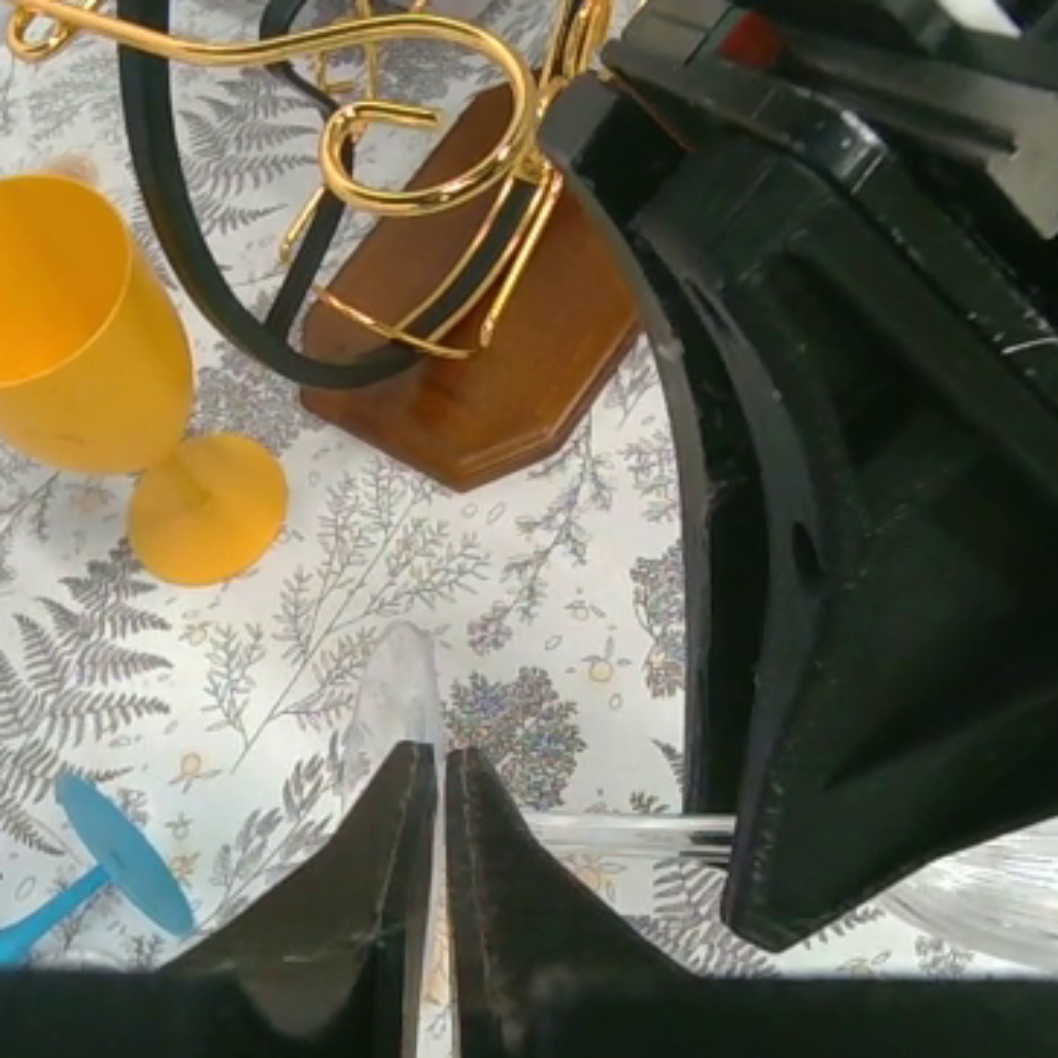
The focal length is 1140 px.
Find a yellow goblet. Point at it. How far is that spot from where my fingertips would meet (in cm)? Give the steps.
Where the fingertips would meet: pixel (423, 770), depth ≈ 14.9 cm
Yellow goblet: pixel (27, 304), depth ≈ 39.9 cm
Ahead = object depth - fingertip depth = 39.9 - 14.9 = 25.0 cm
Right of the fingertips ≈ -14.6 cm
Down from the fingertips ≈ -13.3 cm
Straight-line distance = √(ahead² + right² + down²) = √(25.0² + (-14.6)² + (-13.3)²) = 31.9 cm
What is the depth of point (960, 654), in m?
0.138
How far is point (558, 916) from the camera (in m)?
0.089
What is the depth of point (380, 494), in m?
0.490
